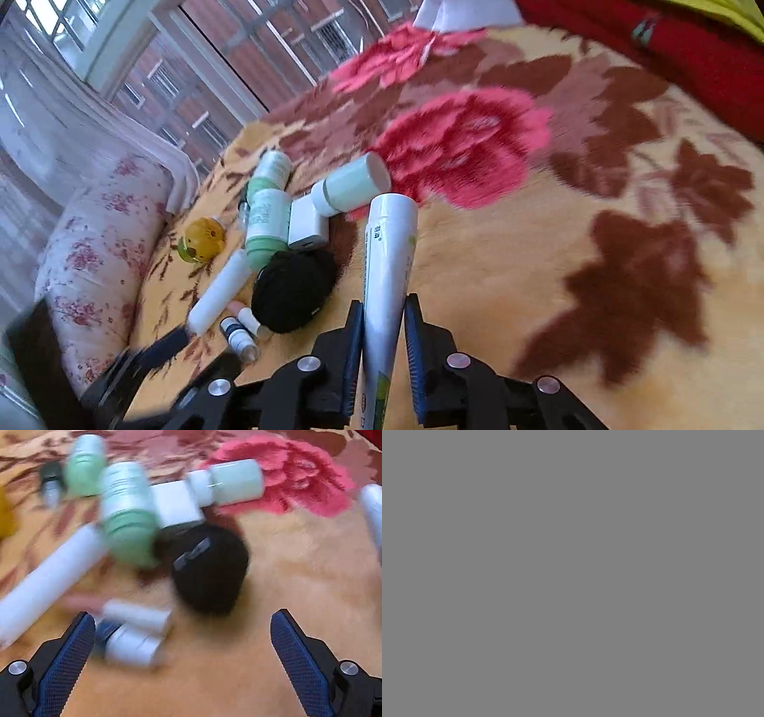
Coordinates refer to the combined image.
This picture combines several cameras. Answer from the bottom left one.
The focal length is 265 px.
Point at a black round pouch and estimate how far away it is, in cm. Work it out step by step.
Position in the image: (210, 568)
Endpoints: (192, 608), (219, 526)
Apparent span = √((219 - 192)² + (608 - 526)²) = 86 px
True span ≈ 5.6 cm
Distance from the camera = focal length · true span / apparent span = 265 · 5.6 / 86 = 17.3 cm
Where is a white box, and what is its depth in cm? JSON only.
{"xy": [179, 504], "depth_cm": 23.4}
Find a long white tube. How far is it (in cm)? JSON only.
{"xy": [49, 585], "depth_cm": 17.3}
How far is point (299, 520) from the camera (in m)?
0.242
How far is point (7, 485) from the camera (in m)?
0.298
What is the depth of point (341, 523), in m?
0.237
